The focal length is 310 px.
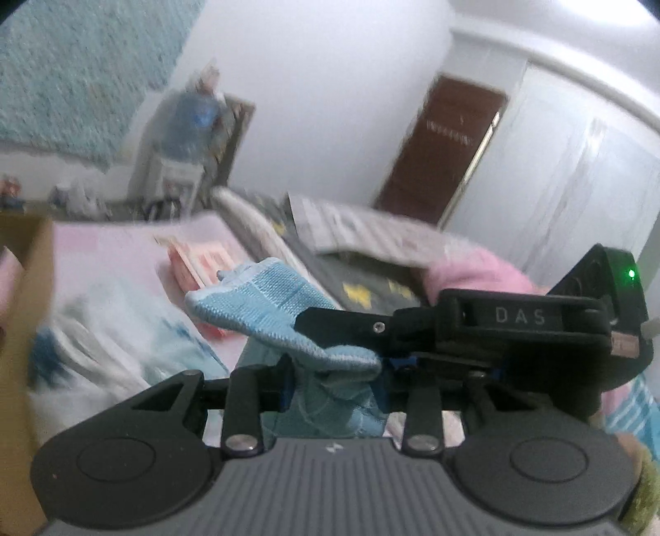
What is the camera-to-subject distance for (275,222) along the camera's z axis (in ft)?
2.26

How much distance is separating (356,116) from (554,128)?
1743 millimetres

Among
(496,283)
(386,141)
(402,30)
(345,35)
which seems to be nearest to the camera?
(496,283)

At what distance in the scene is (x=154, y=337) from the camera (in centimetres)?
24.4

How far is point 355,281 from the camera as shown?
67.8 centimetres

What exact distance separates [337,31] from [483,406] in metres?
2.42

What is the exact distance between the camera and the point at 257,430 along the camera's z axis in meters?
0.07

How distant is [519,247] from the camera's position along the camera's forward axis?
222.7cm

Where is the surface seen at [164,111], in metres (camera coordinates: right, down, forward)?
(-0.961, -0.967, 1.366)

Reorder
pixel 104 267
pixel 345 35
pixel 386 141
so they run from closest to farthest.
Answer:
pixel 104 267, pixel 345 35, pixel 386 141

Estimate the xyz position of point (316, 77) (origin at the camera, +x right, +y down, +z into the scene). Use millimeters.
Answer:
(-121, -1445, 1831)

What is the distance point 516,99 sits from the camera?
204.9 cm

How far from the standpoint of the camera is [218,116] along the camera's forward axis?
57.81 inches

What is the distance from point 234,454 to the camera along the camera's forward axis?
57 millimetres

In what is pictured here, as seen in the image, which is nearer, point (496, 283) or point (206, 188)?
point (496, 283)

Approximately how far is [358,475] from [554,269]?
2665 millimetres

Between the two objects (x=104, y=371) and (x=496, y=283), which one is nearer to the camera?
(x=104, y=371)

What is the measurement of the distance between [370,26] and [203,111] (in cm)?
151.6

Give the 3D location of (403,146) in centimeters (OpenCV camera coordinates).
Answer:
(70.8, -135.7, 283.3)

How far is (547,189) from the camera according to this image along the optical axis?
201.3 cm

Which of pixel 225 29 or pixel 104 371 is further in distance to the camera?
pixel 225 29

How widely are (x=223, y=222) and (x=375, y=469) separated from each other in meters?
0.70

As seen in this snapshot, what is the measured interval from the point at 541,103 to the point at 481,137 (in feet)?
2.31
